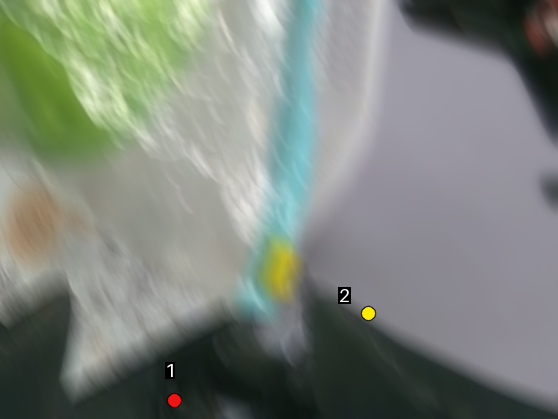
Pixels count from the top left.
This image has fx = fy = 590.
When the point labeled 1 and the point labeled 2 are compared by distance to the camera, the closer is the point labeled 1.
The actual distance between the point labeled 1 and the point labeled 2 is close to three hundred eighty-two millimetres.
